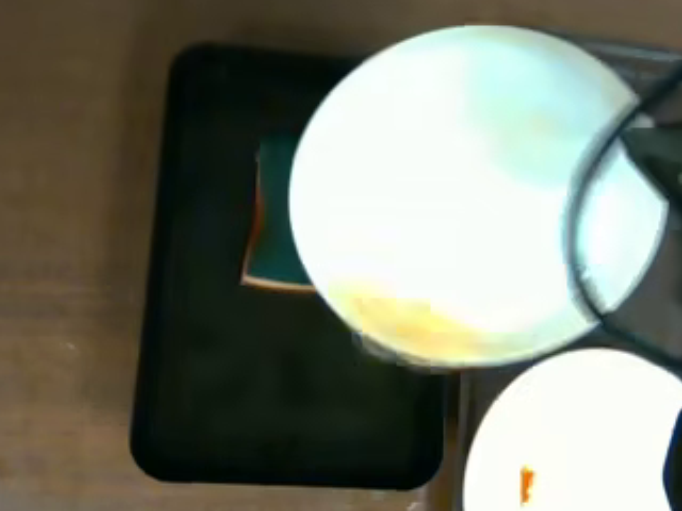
Query: Is the black tray @ <269, 405> on the gripper's right or left side? Tell me briefly.
Result: Left, I think.
Query: How far must I push the gripper forward so the fingertips line up with the black tray @ <269, 405>, in m? Tell me briefly.
Result: Still 0.276 m.
